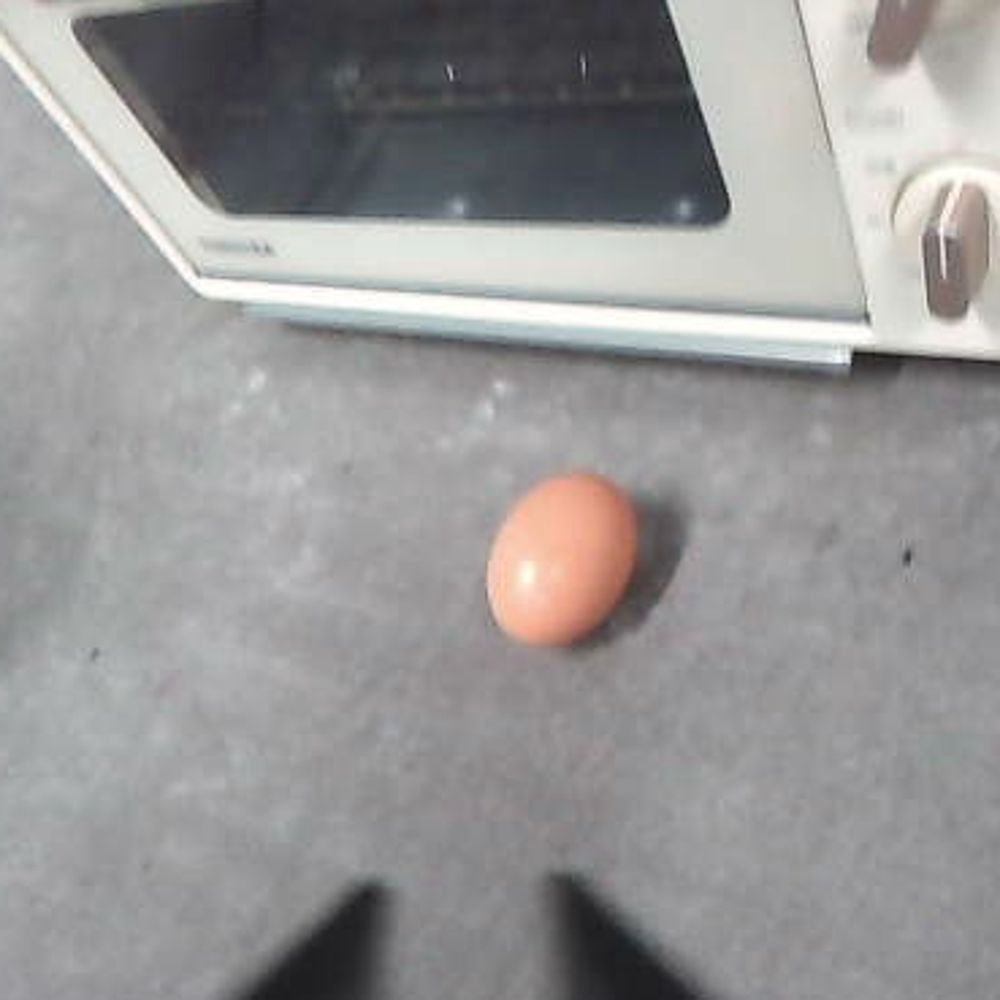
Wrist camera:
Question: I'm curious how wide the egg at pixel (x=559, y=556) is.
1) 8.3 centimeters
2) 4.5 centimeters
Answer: 2

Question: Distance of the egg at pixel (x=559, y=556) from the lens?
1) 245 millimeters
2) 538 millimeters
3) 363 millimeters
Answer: 3

